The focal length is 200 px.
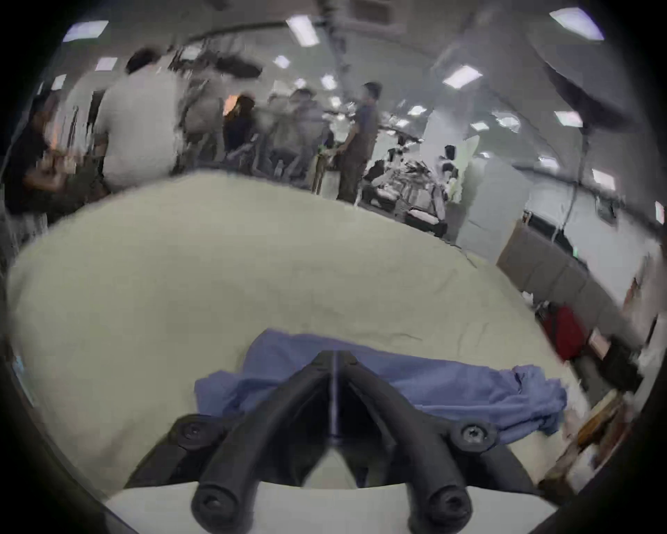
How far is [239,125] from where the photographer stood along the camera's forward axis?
1.181 metres

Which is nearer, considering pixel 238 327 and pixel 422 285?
pixel 238 327

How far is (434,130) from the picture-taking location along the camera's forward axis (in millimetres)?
4276

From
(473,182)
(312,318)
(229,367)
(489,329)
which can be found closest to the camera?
(229,367)

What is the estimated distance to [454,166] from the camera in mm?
2298

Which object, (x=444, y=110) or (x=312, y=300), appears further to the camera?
(x=444, y=110)

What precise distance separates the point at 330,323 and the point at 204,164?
4.848 ft

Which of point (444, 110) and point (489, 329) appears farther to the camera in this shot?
point (444, 110)

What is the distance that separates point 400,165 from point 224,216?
11.784ft

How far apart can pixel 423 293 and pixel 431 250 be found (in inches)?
14.69

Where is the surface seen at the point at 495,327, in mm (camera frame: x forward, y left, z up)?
(395, -431, -159)

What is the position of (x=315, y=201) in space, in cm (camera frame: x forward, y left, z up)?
(79.9, 7.8, 27.9)

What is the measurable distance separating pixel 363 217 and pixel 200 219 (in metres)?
0.601

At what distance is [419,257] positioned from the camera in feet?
1.979

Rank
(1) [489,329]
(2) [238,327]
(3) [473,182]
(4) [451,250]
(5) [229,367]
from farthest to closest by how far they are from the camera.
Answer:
1. (3) [473,182]
2. (4) [451,250]
3. (1) [489,329]
4. (2) [238,327]
5. (5) [229,367]

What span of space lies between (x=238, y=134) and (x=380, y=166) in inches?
126.10

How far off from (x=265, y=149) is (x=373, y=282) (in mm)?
1273

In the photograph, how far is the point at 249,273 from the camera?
0.303 m

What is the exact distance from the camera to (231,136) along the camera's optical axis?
119.3 cm

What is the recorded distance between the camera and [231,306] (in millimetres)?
235

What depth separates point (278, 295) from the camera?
28.3 cm

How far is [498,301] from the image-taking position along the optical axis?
0.539 meters

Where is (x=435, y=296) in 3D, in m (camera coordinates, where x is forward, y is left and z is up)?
(0.426, -0.240, -0.067)
